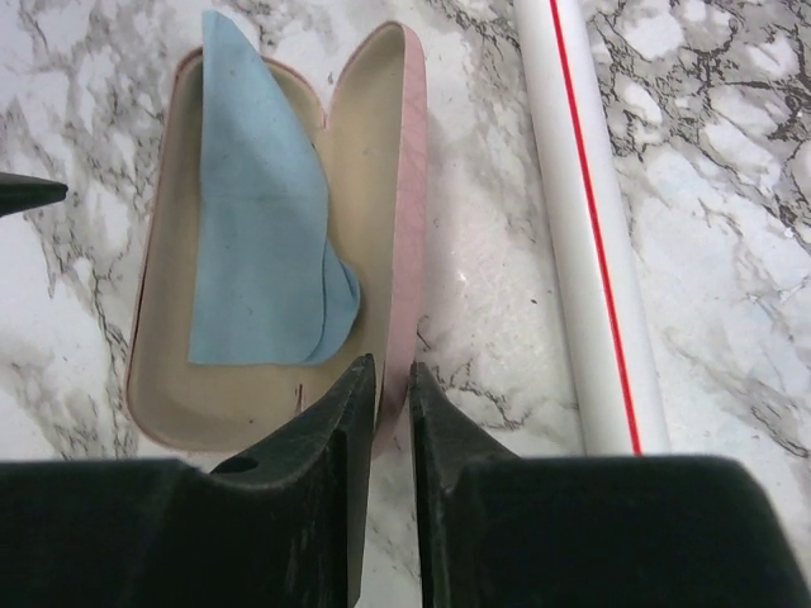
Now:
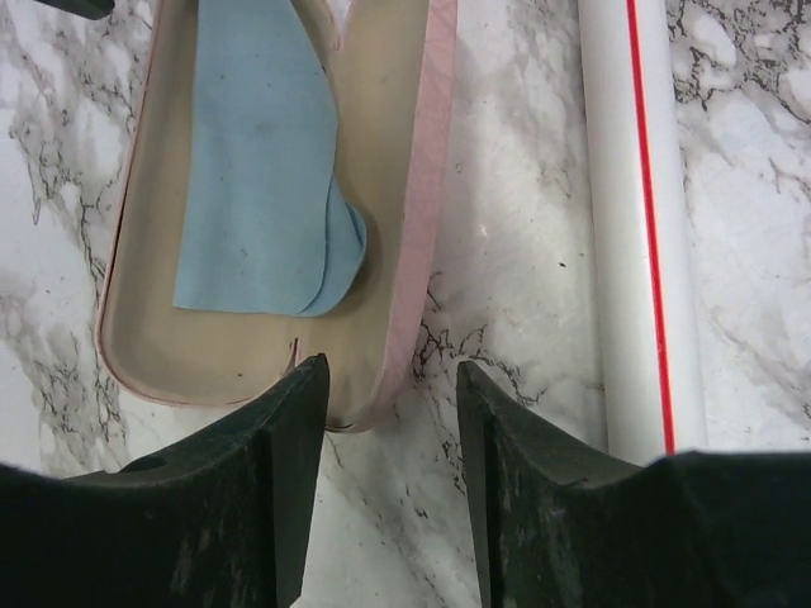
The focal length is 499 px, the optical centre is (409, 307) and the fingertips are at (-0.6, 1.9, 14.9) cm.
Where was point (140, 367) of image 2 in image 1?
[162, 420]
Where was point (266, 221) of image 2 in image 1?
[270, 281]
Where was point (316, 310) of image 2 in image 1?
[318, 358]
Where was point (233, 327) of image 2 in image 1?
[245, 379]
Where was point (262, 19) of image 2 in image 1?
[258, 108]
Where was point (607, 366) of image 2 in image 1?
[579, 387]
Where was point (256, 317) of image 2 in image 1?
[264, 367]
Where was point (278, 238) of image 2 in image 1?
[281, 296]
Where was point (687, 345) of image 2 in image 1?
[644, 362]
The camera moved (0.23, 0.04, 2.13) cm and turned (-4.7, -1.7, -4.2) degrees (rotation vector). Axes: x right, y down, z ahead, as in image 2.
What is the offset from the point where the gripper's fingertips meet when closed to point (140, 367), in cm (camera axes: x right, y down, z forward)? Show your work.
Same point in image 1: (162, 420)
Lens distortion: small
Without the rotation = (162, 420) rotated by (4.7, 1.7, 4.2) degrees = (177, 359)
Disparity in x = 177 − 140 = 37 px
Pixels from centre = 177 − 409 = -232 px
Depth = (focal length × move right − pixels from centre × move ahead) / disparity = (499 × 0.23 − (-232) × 2.13) / 37 = (114.77 − (-494.16)) / 37 = 608.93 / 37 = 16.5 cm
Right of the camera = (x − centre x) × depth / focal length = (140 − 409) × 16.5 / 499 = -8.9 cm
Down from the camera = (y − centre y) × depth / focal length = (367 − 307) × 16.5 / 499 = 2.0 cm
From the fingertips = (right, down, depth) − fingertips = (-8.9, 2.0, 16.5) − (-0.6, 1.9, 14.9) = (-8.3, 0.1, 1.6) cm
Would closing now pinch that exact spot? no
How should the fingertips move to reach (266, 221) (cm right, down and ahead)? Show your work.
Same point in image 1: (270, 281)
Lens distortion: small
Without the rotation = (270, 281) rotated by (4.7, 1.7, 4.2) degrees = (288, 230)
Disparity in x = 288 − 266 = 22 px
Pixels from centre = 288 − 409 = -121 px
Depth = (focal length × move right − pixels from centre × move ahead) / disparity = (499 × 0.23 − (-121) × 2.13) / 22 = (114.77 − (-257.73)) / 22 = 372.5 / 22 = 16.9 cm
Right of the camera = (x − centre x) × depth / focal length = (266 − 409) × 16.9 / 499 = -4.8 cm
Down from the camera = (y − centre y) × depth / focal length = (221 − 307) × 16.9 / 499 = -2.9 cm
From the fingertips = (right, down, depth) − fingertips = (-4.8, -2.9, 16.9) − (-0.6, 1.9, 14.9) = (-4.2, -4.8, 2.0) cm
Would closing now pinch that exact spot? no
